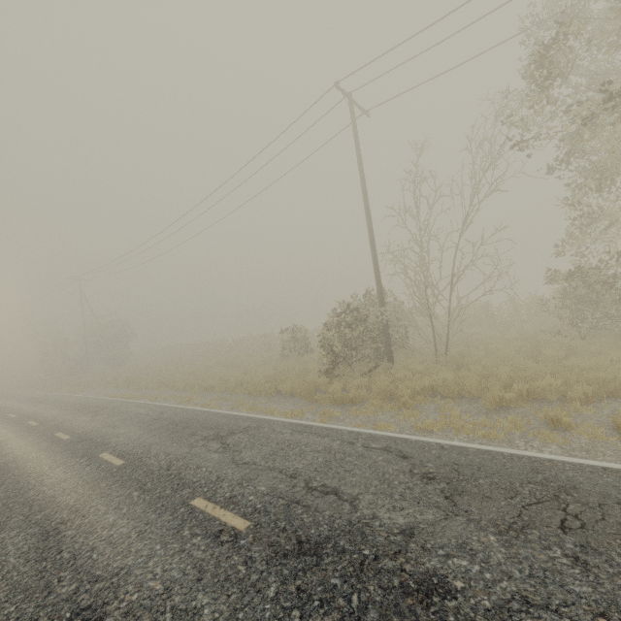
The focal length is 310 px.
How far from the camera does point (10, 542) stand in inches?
210

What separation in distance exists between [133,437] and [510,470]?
10078mm

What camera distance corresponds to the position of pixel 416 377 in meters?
11.3

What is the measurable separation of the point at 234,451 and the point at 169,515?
7.20 ft

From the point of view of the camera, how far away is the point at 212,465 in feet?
22.2

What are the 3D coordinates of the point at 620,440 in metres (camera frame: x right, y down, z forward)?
(5.48, 2.29, 5.48)

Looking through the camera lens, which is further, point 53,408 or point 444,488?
point 53,408

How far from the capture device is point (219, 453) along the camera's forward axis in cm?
734

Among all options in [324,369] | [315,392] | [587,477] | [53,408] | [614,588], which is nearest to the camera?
[614,588]

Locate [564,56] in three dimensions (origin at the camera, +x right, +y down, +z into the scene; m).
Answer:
(7.76, -7.76, 9.49)

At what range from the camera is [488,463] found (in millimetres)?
5172

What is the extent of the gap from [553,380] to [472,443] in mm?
3286

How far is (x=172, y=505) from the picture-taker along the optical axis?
5496mm

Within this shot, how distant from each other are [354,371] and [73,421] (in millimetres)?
12376

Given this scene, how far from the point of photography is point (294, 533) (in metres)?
4.25

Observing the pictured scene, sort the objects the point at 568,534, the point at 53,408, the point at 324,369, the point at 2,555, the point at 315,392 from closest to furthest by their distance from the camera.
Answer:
1. the point at 568,534
2. the point at 2,555
3. the point at 315,392
4. the point at 324,369
5. the point at 53,408

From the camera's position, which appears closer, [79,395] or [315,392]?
[315,392]

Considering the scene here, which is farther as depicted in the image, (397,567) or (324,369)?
(324,369)

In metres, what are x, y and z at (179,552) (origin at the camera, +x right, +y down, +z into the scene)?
(-1.82, 3.35, 4.30)

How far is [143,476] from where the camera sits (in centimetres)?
681

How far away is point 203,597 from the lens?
11.6ft
